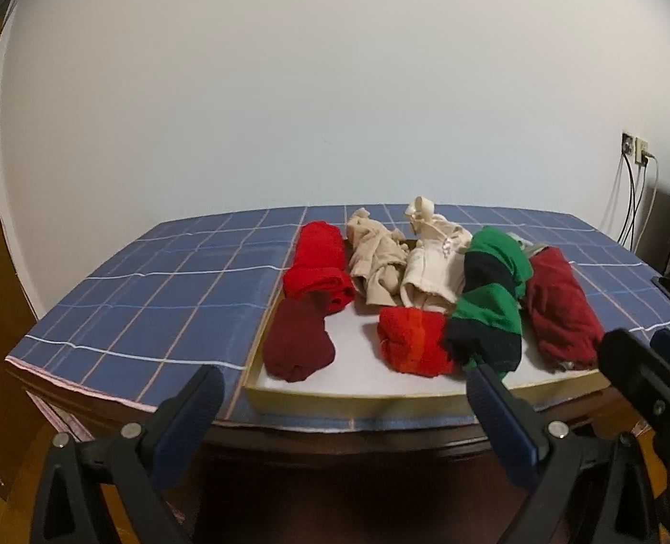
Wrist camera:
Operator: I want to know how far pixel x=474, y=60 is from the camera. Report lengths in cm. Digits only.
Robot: 50.4
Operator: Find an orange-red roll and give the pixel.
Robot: x=412, y=343
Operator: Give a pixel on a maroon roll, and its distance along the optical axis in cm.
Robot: x=297, y=343, 20.9 cm
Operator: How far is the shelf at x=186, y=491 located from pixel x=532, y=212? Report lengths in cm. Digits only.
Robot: Shelf not found
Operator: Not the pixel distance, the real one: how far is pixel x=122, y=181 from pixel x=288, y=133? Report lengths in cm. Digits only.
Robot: 50.2
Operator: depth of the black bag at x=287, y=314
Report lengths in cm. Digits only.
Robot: Not in this picture
